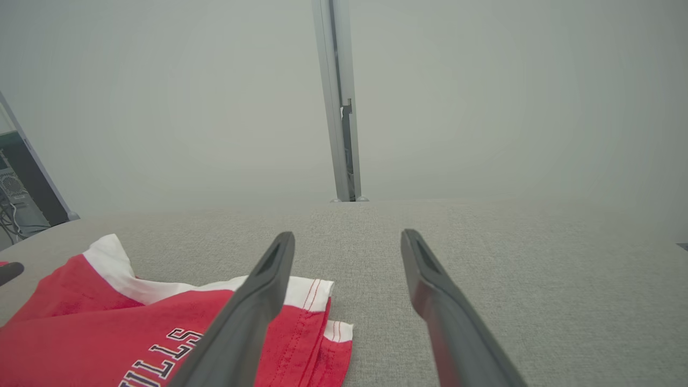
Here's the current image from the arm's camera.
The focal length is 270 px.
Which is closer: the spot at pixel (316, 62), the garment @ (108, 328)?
the garment @ (108, 328)

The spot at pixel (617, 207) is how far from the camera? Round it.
66 cm

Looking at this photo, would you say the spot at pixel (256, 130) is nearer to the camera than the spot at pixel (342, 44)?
no

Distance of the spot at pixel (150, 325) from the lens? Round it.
17 cm

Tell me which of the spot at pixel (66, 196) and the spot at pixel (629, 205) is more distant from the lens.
the spot at pixel (66, 196)

